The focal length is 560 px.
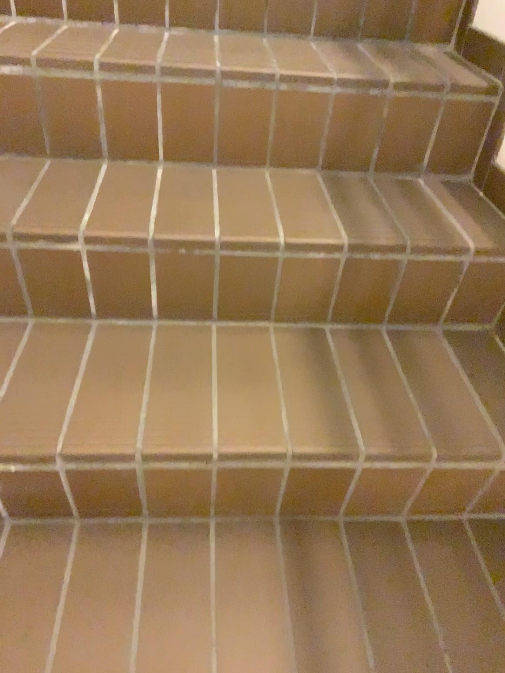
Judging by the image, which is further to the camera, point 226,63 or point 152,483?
point 226,63

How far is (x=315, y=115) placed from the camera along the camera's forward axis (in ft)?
3.43

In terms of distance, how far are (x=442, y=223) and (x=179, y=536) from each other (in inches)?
27.5

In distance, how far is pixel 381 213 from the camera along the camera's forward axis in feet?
3.33

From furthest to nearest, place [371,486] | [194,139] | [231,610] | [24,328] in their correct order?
[194,139] → [24,328] → [371,486] → [231,610]

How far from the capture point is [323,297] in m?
0.98

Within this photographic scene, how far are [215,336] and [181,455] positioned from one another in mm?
265

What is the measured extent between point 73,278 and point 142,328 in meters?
0.14

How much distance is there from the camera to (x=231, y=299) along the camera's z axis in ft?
3.18

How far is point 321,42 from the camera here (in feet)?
4.10

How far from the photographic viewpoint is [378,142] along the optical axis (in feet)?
3.58

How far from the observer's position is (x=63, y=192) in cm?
98

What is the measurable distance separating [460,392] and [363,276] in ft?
0.81

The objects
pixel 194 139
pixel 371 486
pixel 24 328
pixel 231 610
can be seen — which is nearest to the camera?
pixel 231 610

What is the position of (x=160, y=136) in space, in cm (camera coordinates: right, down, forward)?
(-17, -36, 105)

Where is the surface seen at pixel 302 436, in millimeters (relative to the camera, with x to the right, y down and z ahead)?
(73, 154, 802)

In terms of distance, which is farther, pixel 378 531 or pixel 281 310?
pixel 281 310

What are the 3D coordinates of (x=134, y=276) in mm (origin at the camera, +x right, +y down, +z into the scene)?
(-193, -87, 917)

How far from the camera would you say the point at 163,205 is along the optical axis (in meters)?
0.96

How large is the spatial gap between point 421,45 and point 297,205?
1.78 ft

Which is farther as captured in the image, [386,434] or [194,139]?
[194,139]

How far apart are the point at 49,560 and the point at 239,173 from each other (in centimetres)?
75

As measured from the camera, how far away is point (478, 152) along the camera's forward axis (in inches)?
42.8
